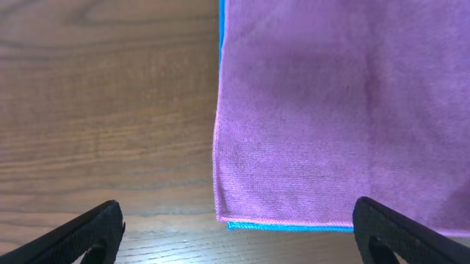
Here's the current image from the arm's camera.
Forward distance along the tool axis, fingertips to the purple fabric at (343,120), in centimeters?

13.0 centimeters

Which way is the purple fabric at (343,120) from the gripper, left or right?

right

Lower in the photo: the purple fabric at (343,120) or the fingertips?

the fingertips

